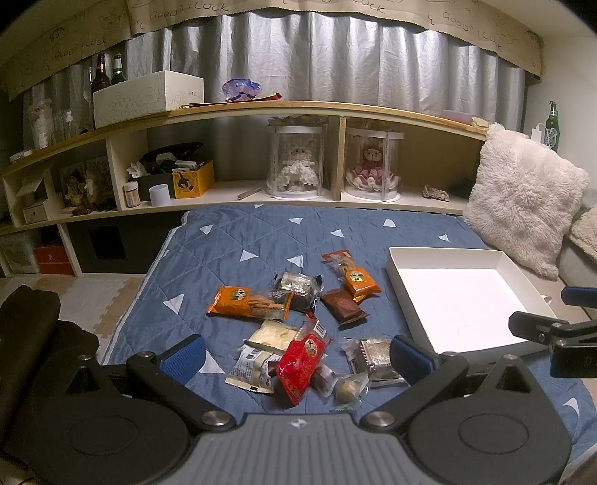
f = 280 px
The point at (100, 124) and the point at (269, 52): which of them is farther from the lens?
the point at (269, 52)
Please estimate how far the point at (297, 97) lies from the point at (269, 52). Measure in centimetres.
21.4 cm
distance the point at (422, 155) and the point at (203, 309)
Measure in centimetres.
96.4 cm
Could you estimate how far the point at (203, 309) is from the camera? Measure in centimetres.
43.7 cm
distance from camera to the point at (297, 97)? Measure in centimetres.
88.8 cm
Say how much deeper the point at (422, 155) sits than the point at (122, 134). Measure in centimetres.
25.1 cm
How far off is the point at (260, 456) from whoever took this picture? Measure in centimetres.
4.8 cm
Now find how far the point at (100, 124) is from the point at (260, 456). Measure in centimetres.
91.7 cm
